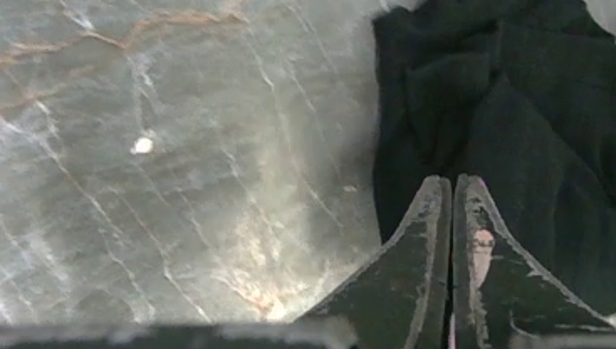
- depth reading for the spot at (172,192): 0.199 meters.
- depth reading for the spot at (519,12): 0.229 meters.
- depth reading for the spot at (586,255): 0.198 meters.
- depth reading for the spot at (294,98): 0.210 meters.
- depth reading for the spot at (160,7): 0.196 meters.
